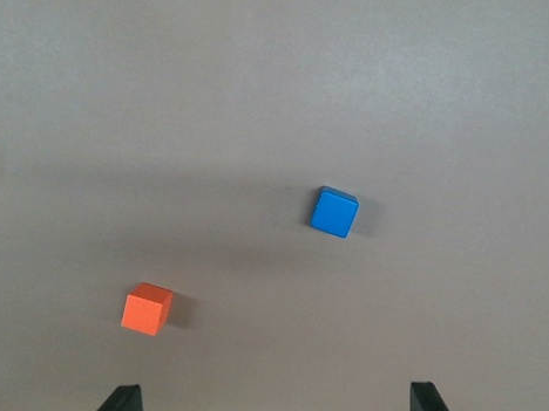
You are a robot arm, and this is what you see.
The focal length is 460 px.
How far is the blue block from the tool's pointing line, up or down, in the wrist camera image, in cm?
2.8 centimetres up
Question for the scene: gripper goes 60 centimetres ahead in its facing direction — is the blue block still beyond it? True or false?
false
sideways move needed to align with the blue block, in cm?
5.0 centimetres right
